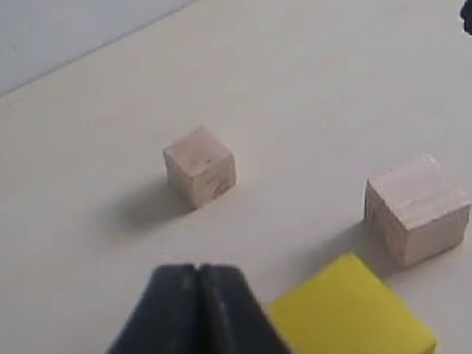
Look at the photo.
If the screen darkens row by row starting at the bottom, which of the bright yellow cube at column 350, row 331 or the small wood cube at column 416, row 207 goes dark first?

the bright yellow cube

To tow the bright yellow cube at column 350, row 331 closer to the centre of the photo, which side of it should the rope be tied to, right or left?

left

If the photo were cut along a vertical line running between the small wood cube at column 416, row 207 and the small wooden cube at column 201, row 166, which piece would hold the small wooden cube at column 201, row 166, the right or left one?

left

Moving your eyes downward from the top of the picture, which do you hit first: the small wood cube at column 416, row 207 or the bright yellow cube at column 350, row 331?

the small wood cube

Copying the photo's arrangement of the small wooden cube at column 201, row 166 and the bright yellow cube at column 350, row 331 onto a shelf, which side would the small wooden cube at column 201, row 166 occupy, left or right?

left

